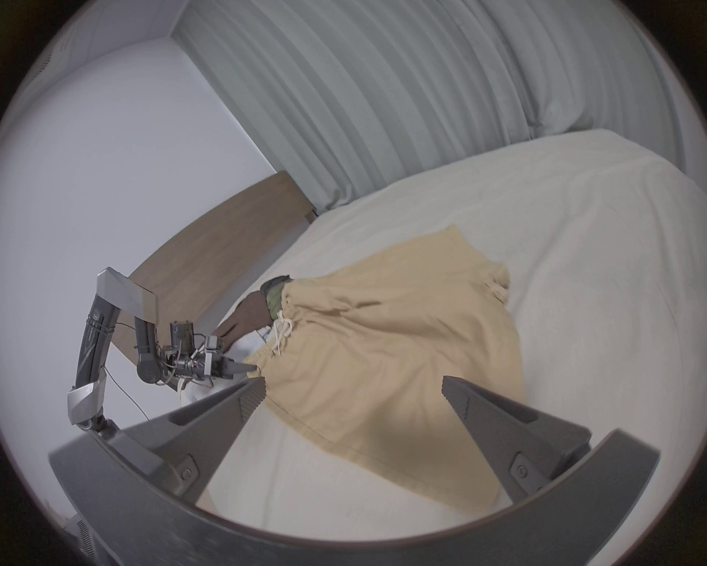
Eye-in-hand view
In three-dimensional space, how far apart are the spot at x=390, y=404 and the spot at x=397, y=184? I need it in cm. Round it.

110

Tell me the distance from the viewpoint to the spot at x=272, y=246. I need it in cm. Round it.

115

Looking at this photo, would you say the spot at x=390, y=404 is nearer to the camera than the spot at x=268, y=345?

yes

